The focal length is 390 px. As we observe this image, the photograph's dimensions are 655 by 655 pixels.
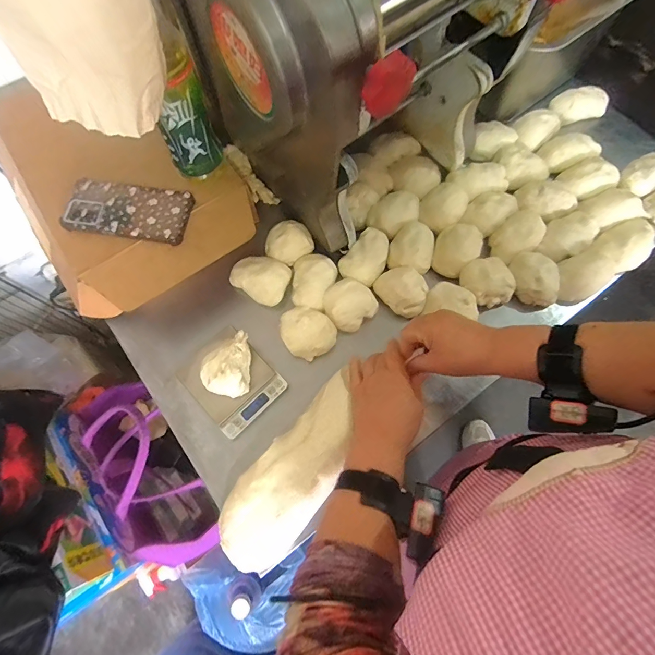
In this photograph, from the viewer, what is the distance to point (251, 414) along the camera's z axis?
52.1cm

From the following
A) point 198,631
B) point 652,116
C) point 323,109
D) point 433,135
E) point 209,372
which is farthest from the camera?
point 198,631

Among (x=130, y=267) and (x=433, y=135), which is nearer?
(x=130, y=267)

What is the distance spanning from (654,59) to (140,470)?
110.1cm

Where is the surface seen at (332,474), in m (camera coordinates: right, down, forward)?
(0.006, 0.171, 0.454)

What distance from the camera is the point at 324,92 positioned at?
0.323 m

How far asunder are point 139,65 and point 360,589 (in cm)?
48.5

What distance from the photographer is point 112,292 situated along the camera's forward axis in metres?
0.503

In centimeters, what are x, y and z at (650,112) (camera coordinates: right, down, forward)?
(60.9, -40.5, 73.5)

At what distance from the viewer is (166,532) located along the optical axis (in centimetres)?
71.8

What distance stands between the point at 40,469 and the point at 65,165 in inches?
18.18

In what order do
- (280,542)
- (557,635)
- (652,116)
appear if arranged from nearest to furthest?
(557,635), (280,542), (652,116)

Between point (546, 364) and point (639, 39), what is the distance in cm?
68.9

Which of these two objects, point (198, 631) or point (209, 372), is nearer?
point (209, 372)

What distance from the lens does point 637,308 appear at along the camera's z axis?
1.415 metres

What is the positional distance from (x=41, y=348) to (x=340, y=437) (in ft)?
2.243

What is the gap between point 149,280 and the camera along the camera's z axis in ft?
1.680

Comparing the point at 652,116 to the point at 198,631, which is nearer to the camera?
the point at 652,116

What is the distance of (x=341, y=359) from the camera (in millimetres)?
546

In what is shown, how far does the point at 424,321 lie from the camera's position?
0.428m

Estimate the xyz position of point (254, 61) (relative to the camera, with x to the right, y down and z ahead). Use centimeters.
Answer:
(-6.4, -23.2, 34.0)

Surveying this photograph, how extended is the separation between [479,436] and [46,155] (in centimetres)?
126.9

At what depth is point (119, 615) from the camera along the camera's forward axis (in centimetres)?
114.9
